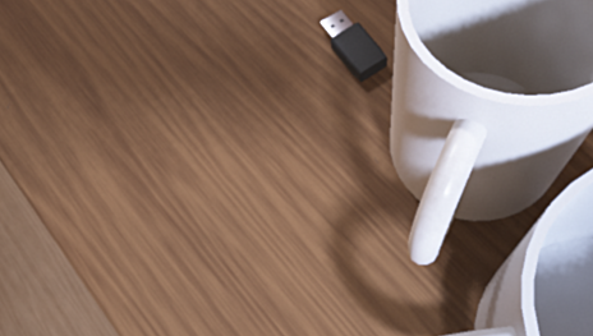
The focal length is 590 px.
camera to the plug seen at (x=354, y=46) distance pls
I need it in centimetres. Maybe 27.8 centimetres.
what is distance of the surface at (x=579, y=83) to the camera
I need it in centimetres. Roughly 22.3 centimetres.
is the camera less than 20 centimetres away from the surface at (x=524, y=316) yes
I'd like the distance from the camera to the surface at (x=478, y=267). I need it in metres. It's 0.239 metres away.
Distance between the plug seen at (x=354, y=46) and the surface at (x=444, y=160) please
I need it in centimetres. I get 12.1 centimetres.
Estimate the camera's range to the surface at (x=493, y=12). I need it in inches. I'd say 9.1 inches.
